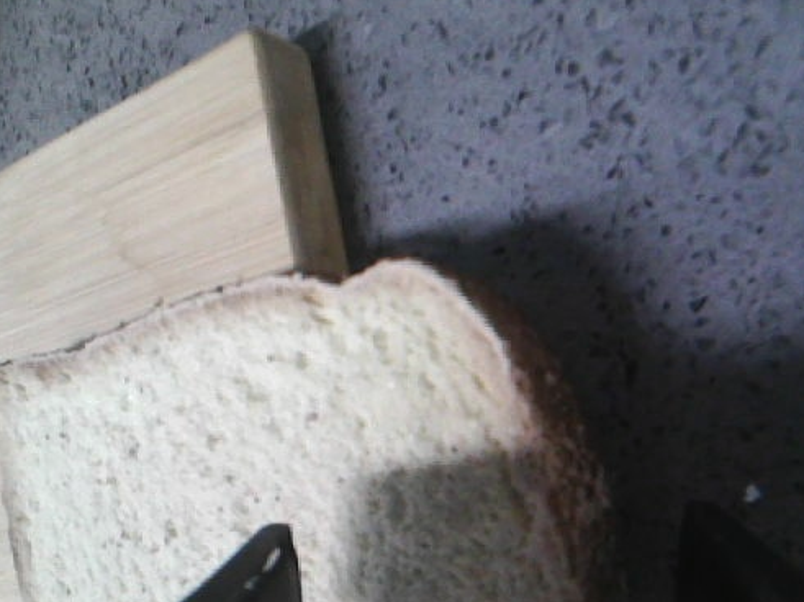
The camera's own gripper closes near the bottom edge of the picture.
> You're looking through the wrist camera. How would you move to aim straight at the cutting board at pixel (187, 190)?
Just 70 mm to the left and 41 mm up.
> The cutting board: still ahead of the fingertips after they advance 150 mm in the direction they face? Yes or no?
no
